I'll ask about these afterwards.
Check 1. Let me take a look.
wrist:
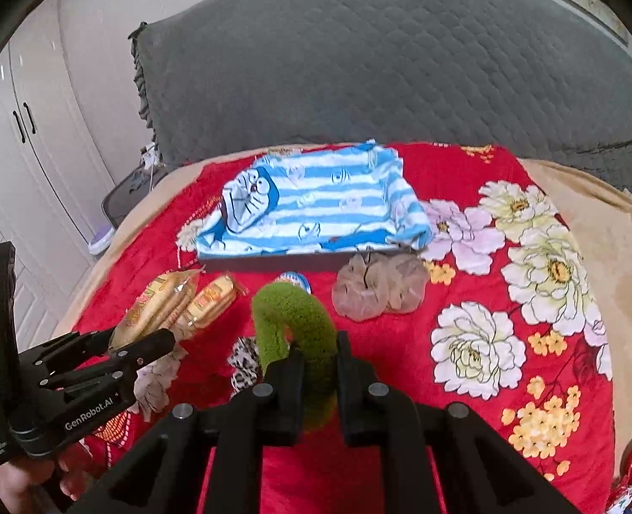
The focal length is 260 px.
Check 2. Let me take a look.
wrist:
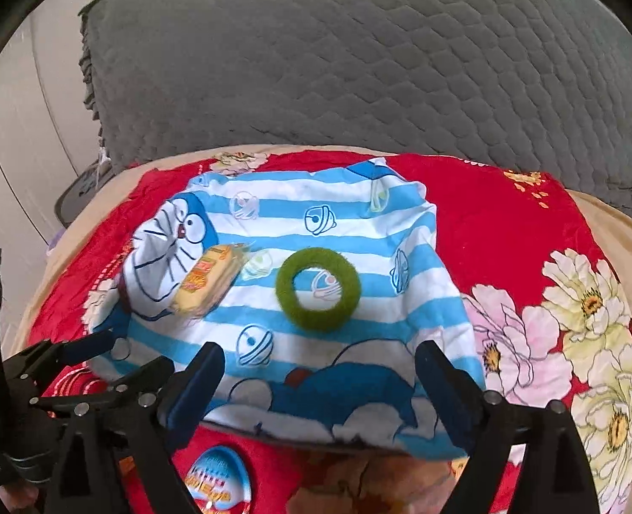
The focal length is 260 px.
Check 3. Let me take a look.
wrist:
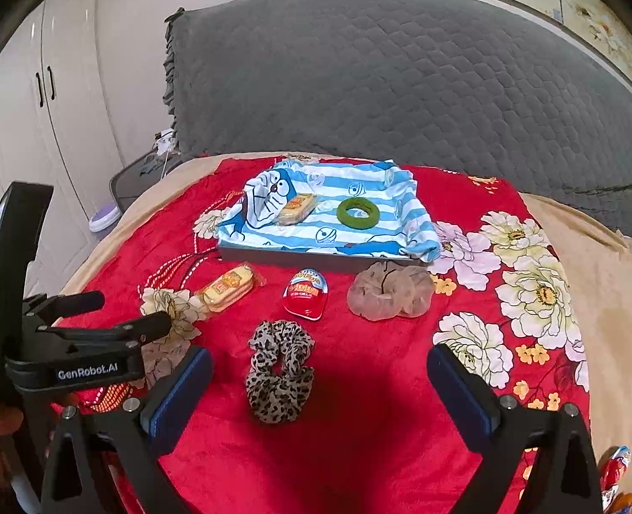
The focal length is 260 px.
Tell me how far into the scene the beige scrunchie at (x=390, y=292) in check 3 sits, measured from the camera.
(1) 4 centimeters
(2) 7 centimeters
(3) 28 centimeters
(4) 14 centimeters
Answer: 3
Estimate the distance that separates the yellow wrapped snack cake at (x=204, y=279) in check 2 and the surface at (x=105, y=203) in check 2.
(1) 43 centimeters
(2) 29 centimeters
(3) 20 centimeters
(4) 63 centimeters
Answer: 1
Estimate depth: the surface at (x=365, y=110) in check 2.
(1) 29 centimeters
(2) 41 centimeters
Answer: 2
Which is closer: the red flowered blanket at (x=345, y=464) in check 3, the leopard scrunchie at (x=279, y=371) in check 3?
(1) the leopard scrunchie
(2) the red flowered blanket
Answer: 2
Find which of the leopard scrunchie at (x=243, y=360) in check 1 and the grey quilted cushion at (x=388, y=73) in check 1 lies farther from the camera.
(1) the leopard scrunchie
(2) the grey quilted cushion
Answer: 2
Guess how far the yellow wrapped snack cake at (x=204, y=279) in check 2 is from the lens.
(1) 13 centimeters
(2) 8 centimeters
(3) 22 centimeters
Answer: 3
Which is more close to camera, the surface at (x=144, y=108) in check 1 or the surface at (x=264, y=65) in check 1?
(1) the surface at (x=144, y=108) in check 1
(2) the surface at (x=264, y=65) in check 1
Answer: 2
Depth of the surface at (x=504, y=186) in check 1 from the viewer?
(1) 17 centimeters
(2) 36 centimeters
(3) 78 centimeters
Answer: 2
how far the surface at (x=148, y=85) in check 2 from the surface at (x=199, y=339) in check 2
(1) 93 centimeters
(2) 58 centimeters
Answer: 2
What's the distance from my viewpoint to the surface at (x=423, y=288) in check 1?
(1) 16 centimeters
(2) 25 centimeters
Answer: 2
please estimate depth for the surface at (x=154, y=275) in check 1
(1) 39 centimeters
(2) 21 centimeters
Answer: 1
